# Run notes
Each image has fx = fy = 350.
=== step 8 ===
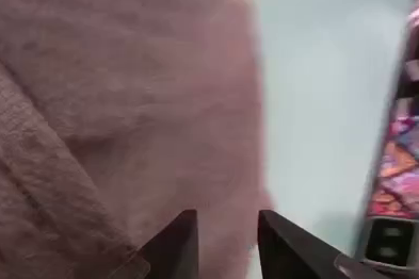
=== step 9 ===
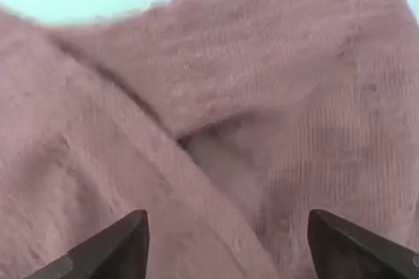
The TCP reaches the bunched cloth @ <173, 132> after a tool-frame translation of 2.0 centimeters left, 2.0 centimeters up and 4.2 centimeters forward.
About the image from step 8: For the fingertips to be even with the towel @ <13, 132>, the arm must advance 0.9 centimeters.
